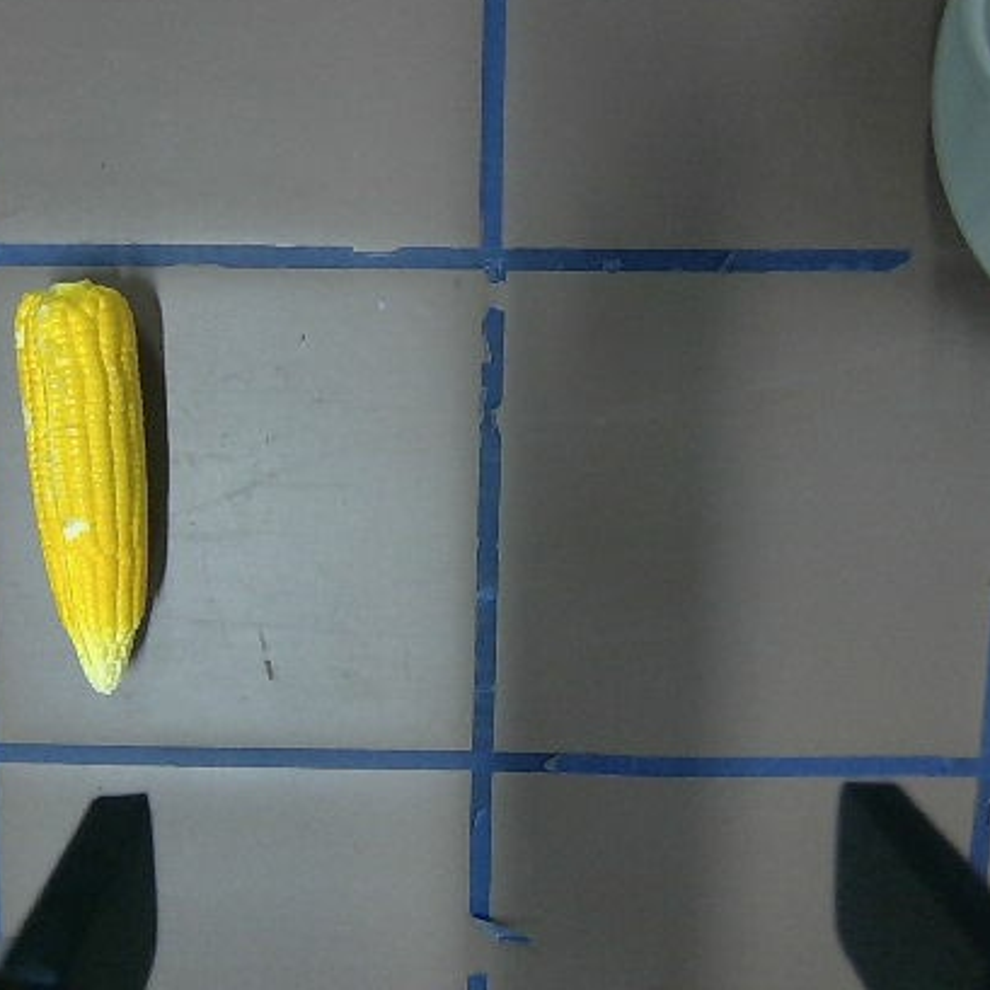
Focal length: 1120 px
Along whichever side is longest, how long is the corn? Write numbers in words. Seven inches.
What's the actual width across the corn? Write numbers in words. Two inches.
